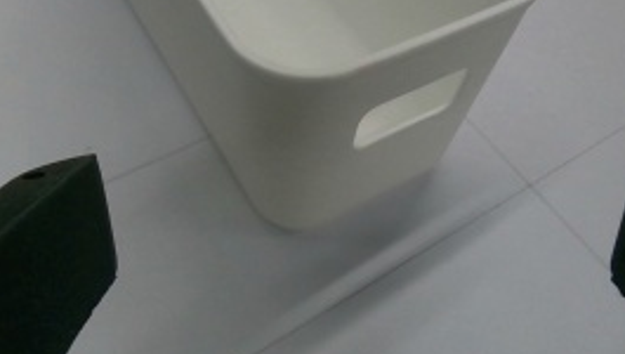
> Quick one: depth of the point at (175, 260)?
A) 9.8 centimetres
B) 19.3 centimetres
B
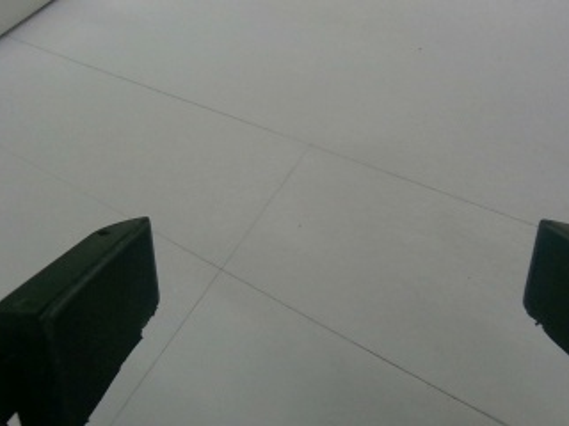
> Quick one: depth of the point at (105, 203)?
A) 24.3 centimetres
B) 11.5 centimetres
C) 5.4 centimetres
A
